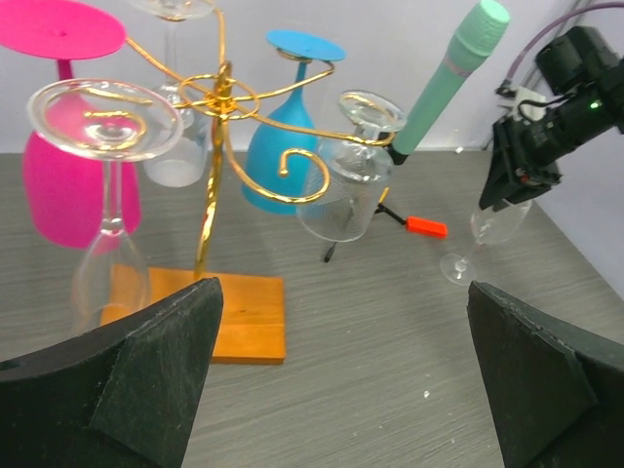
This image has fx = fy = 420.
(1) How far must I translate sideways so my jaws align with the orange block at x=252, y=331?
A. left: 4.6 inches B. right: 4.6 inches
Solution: A
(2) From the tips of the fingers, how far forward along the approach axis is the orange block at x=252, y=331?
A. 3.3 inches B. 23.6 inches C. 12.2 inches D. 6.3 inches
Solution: D
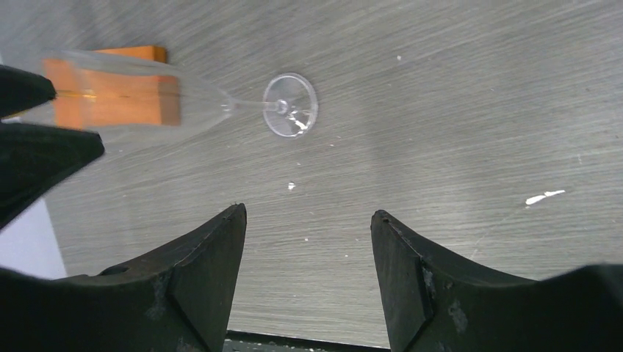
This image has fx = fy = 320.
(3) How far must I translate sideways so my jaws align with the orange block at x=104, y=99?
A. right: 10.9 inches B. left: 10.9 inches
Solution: B
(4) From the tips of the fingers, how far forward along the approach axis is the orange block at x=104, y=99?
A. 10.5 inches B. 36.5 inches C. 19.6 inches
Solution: A
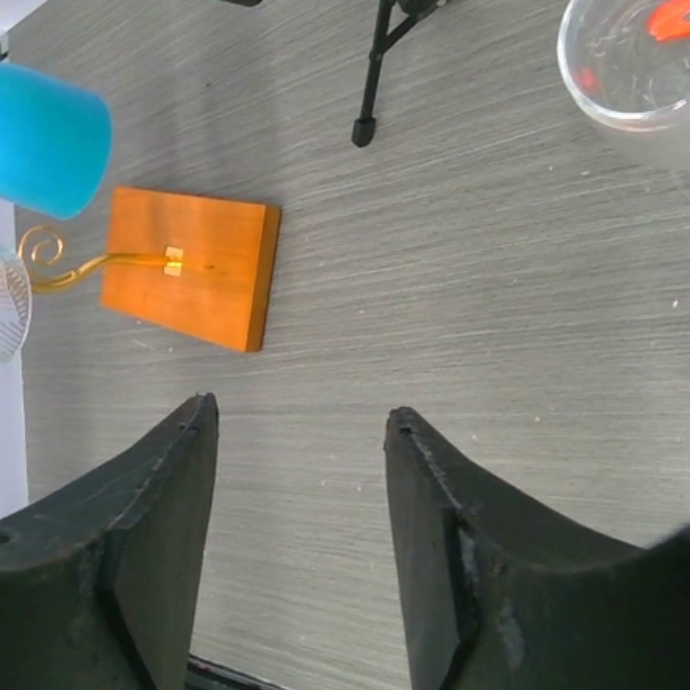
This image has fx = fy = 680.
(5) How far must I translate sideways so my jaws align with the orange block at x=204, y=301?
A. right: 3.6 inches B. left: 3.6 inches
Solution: B
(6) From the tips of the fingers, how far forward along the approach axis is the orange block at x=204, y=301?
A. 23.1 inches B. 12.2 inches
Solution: B
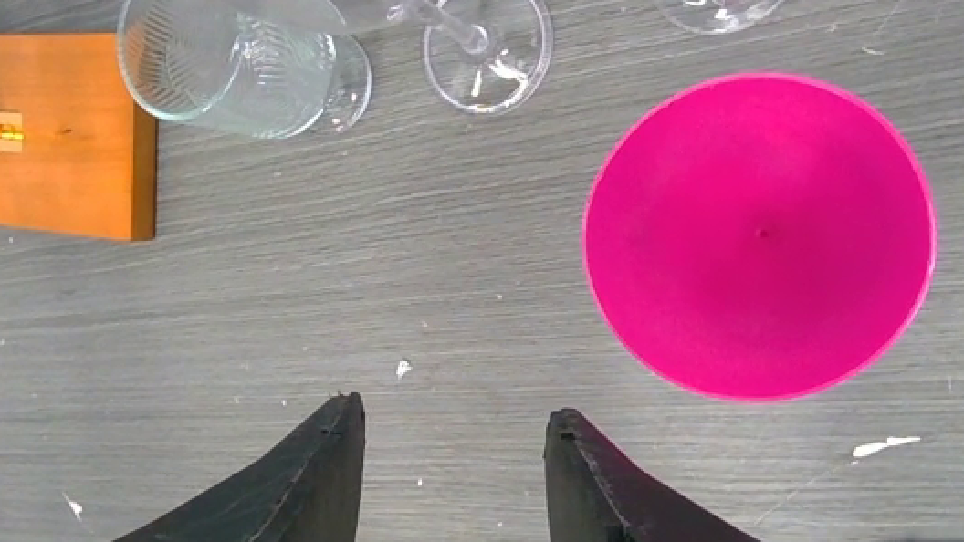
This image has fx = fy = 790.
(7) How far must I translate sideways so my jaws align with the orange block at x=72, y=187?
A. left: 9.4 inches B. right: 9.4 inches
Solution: A
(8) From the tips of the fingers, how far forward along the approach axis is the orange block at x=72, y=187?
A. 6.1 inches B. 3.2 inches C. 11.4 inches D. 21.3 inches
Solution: C
